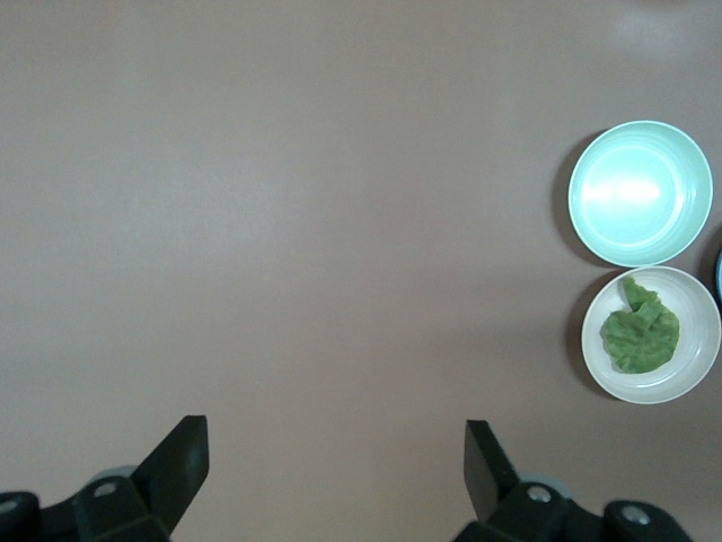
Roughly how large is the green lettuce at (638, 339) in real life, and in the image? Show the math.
Physical size ≈ 11.9 cm
Edge pixels: (624, 372), (657, 295)
Size in the image = sqrt((657 - 624)^2 + (372 - 295)^2) = 84 px
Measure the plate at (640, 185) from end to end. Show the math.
Physical size ≈ 19.8 cm
Edge pixels: (588, 246), (693, 141)
Size in the image = sqrt((693 - 588)^2 + (246 - 141)^2) = 148 px
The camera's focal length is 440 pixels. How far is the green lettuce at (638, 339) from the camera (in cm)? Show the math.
Depth = focal length * physical size / size in the image = 440 * 11.9 / 84 = 62.3 cm
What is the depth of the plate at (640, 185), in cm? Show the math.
Depth = focal length * physical size / size in the image = 440 * 19.8 / 148 = 58.9 cm
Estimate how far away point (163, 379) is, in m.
0.64
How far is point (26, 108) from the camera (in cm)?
60.5
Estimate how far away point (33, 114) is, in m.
0.61
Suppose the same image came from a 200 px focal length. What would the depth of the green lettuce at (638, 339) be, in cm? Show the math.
Depth = focal length * physical size / size in the image = 200 * 11.9 / 84 = 28.3 cm
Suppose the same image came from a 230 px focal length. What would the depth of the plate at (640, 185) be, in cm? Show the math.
Depth = focal length * physical size / size in the image = 230 * 19.8 / 148 = 30.8 cm
